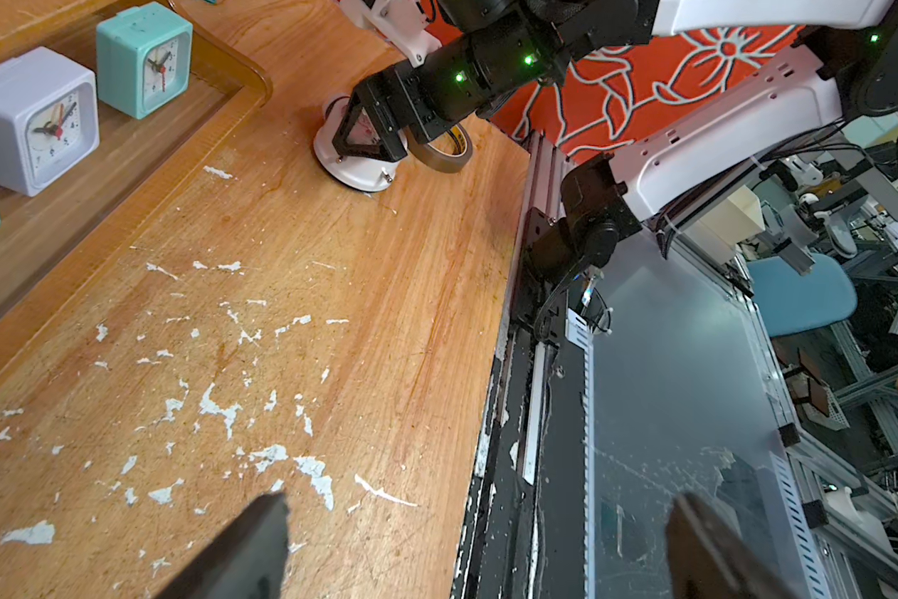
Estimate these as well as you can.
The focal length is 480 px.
How much do the fingers need to go left or right to get in line with the pale-blue clock near (144, 39)? Roughly is fine.
=> 0.23 m to the left
Tell me how far into the scene the pale-blue clock near (144, 39) sits, measured from the camera. Roughly is fine.
=> 0.33 m
wrist view, fingers at the pale-blue clock near (144, 39), up or down?
=> up
